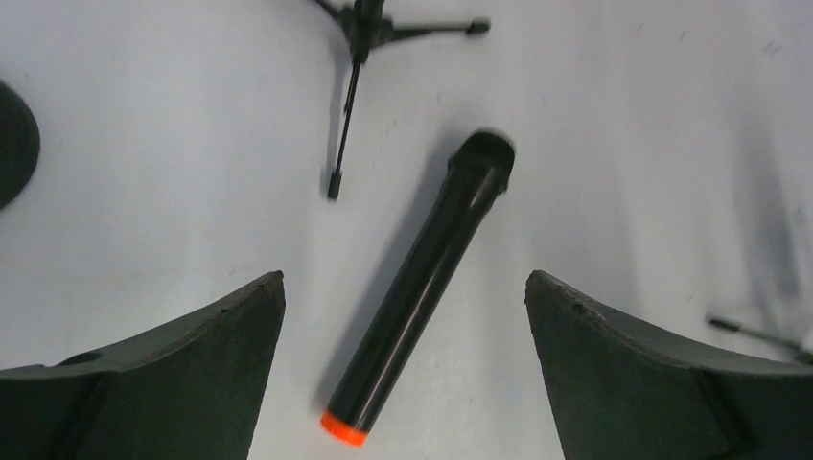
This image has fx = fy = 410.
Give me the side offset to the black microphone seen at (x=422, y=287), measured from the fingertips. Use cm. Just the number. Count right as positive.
1.1
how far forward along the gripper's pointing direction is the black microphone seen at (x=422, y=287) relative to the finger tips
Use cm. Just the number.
7.2
